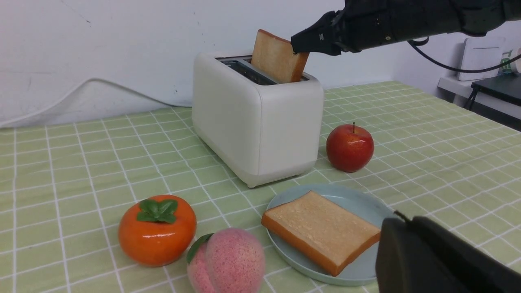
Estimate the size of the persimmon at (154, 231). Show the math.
Real size ≈ 8.6 cm
Opposite edges: (129, 257), (185, 201)
Size in the image = √((185 − 129)² + (257 − 201)²) = 79 px
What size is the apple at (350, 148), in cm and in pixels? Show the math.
Real size ≈ 8.3 cm
Opposite edges: (346, 124), (354, 172)
Size in the image = √((354 − 346)² + (172 − 124)²) = 49 px
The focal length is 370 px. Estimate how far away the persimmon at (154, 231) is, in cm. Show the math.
Depth = focal length × real size ÷ size in the image = 370 × 8.6 ÷ 79 = 40.3 cm
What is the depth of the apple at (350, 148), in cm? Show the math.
Depth = focal length × real size ÷ size in the image = 370 × 8.3 ÷ 49 = 62.7 cm
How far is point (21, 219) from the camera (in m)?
0.466
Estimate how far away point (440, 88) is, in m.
1.310
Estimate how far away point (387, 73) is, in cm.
114.7
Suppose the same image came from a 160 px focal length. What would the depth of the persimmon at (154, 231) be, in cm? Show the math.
Depth = focal length × real size ÷ size in the image = 160 × 8.6 ÷ 79 = 17.4 cm
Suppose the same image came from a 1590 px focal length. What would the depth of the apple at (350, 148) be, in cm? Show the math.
Depth = focal length × real size ÷ size in the image = 1590 × 8.3 ÷ 49 = 269.3 cm
